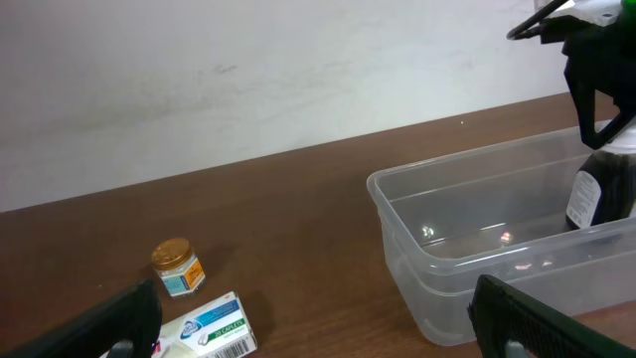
Operator: Would a gripper entering from the left border of the photo reach the jar sooner than one entering from the right border?
Robot: Yes
Operator: If this photo were placed immediately to the right of another photo, would the jar be closer to the join than to this photo's outer edge?
Robot: Yes
Operator: Would the container at [471, 204] be cut away before the middle if you cropped the photo bit by bit from its left side?
Robot: No
